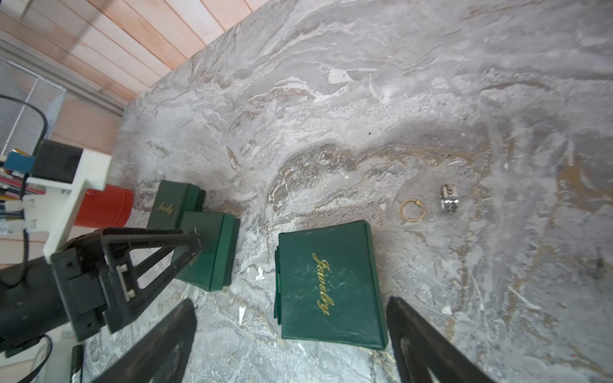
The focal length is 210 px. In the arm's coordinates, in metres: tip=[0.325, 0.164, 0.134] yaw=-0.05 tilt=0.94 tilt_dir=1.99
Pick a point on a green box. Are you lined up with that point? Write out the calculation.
Green box: at (329, 305)
Where the gripper would land if lowered vertically: (355, 294)
Offset right in the picture ~ -0.023 m
Offset up in the picture ~ -0.008 m
Picture right, in the arm's axes = (cos(yaw), sin(yaw)) = (cos(-0.05), sin(-0.05)) = (0.999, -0.050)
Picture up, in the arm's axes = (-sin(yaw), cos(yaw)) = (0.050, 0.999)
Move = offset right * picture right + offset up * picture up = -0.023 * (0.999, -0.050) + (-0.008) * (0.050, 0.999) = (-0.023, -0.007) m
Target = tip + move = (0.325, 0.164) + (-0.023, -0.007) = (0.302, 0.157) m
Distance to move = sqrt((-0.023)**2 + (-0.007)**2) = 0.024 m
Lined up (within 0.02 m)? 0.024 >= 0.02, so no
